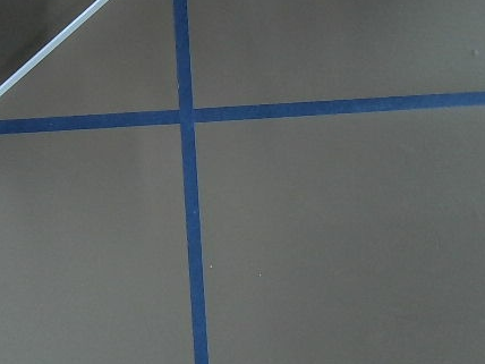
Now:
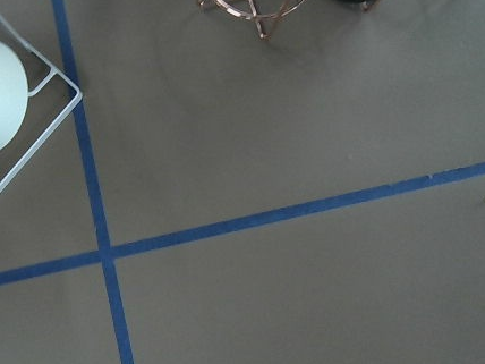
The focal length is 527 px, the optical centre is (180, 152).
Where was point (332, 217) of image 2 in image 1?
[442, 115]
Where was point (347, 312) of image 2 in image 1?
[438, 220]
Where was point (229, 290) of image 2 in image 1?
[315, 177]
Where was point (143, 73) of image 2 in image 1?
out of view
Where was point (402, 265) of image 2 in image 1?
out of view
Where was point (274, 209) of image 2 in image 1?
[380, 96]
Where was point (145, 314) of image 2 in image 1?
[219, 187]
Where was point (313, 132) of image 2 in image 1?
[439, 16]
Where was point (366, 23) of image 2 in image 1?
out of view
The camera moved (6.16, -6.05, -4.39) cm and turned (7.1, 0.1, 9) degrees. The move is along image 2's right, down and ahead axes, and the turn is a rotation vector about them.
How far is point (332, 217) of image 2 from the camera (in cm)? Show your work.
Match in image 1: (442, 115)
Lens distortion: small
With the camera's turn undone = (442, 115) rotated by (-7.1, -0.1, -9) degrees = (435, 140)
Parallax in x = 435 − 332 = 103 px
Pixels from centre = 435 − 180 = 255 px
Depth = (focal length × move right − pixels from centre × move ahead) / parallax = (527 × 6.16 − 255 × (-4.39)) / 103 = (3246.32 − (-1119.45)) / 103 = 4365.77 / 103 = 42.4 cm
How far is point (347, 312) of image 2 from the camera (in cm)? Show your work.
Match in image 1: (438, 220)
Lens distortion: small
With the camera's turn undone = (438, 220) rotated by (-7.1, -0.1, -9) degrees = (455, 245)
Parallax in x = 455 − 347 = 108 px
Pixels from centre = 455 − 180 = 275 px
Depth = (focal length × move right − pixels from centre × move ahead) / parallax = (527 × 6.16 − 275 × (-4.39)) / 108 = (3246.32 − (-1207.25)) / 108 = 4453.57 / 108 = 41.2 cm
